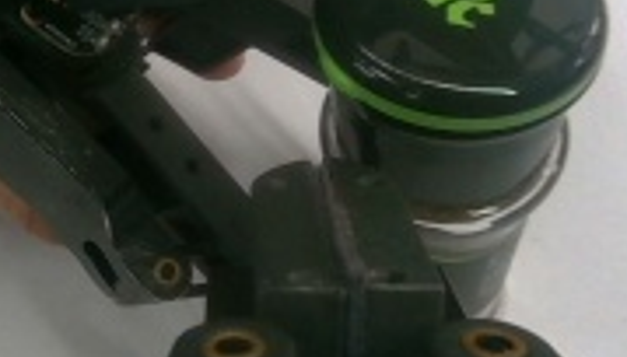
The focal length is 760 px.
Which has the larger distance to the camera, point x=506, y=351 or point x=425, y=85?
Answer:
point x=425, y=85
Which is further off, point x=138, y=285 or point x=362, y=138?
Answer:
point x=138, y=285
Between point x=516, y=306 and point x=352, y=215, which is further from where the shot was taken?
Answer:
point x=516, y=306
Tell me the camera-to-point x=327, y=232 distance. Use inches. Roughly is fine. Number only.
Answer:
3
